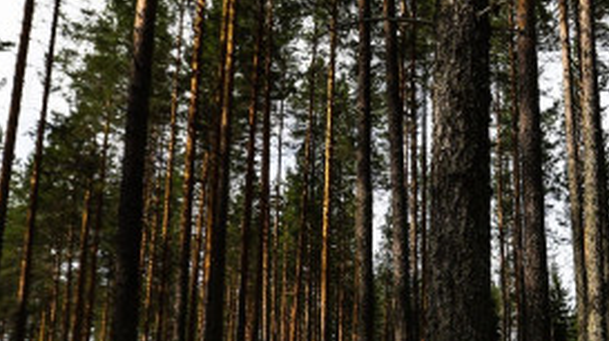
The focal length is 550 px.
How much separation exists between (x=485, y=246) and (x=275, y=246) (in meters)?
29.3

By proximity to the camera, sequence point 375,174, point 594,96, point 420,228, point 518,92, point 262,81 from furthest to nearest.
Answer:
point 375,174
point 420,228
point 262,81
point 594,96
point 518,92

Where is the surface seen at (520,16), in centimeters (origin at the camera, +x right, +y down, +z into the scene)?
(389, -278, 967)

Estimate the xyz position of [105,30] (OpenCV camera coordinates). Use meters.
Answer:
(-6.77, -4.97, 23.78)

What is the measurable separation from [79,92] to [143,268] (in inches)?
307

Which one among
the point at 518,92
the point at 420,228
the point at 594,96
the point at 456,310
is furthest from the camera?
the point at 420,228

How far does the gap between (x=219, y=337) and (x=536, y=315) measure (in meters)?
8.34

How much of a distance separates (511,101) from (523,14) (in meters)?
14.9

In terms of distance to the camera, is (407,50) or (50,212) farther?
(50,212)

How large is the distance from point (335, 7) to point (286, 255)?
20592 millimetres

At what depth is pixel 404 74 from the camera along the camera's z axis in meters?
21.4

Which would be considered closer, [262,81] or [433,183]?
[433,183]

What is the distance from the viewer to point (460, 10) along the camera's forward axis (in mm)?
4374

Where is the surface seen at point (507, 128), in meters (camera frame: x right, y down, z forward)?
(10.01, -2.17, 26.20)

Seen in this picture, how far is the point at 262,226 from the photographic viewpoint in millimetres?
21034

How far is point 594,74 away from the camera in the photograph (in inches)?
452

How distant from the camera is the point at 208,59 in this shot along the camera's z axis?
21170 mm

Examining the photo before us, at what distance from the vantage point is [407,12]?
1886 centimetres

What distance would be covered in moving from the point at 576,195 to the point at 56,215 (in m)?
24.6

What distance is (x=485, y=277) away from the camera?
3885mm

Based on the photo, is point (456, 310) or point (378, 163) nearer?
point (456, 310)

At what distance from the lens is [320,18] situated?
21.3m

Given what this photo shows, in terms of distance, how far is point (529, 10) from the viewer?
945 centimetres
